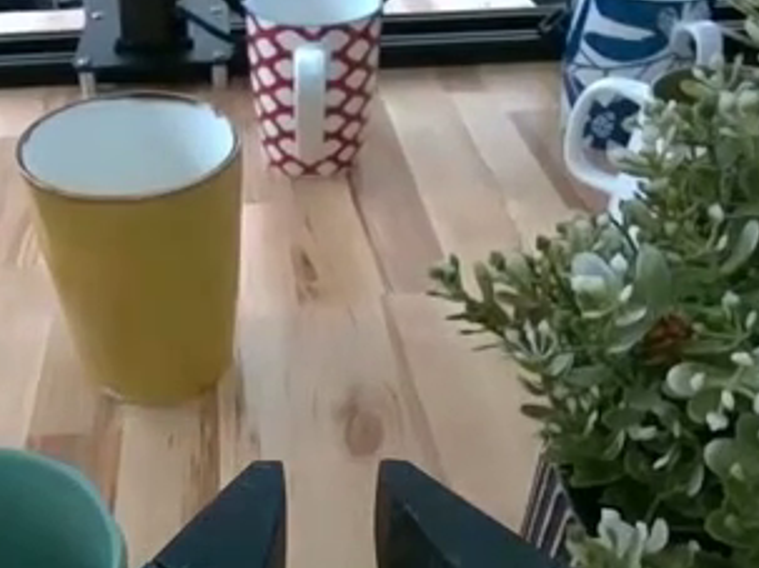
<question>I need to know which is nearer the camera, the handle at <306, 53> or the yellow-patterned mug at <129, 153>.</question>
<answer>That would be the yellow-patterned mug.</answer>
<question>Tell me the width of the yellow-patterned mug at <129, 153> in the real world. (in cm)</question>
<answer>I'd say 8 centimetres.</answer>
<question>How much does the yellow-patterned mug at <129, 153> measure along its longest side? (in cm)</question>
<answer>I make the yellow-patterned mug at <129, 153> about 14 centimetres.</answer>
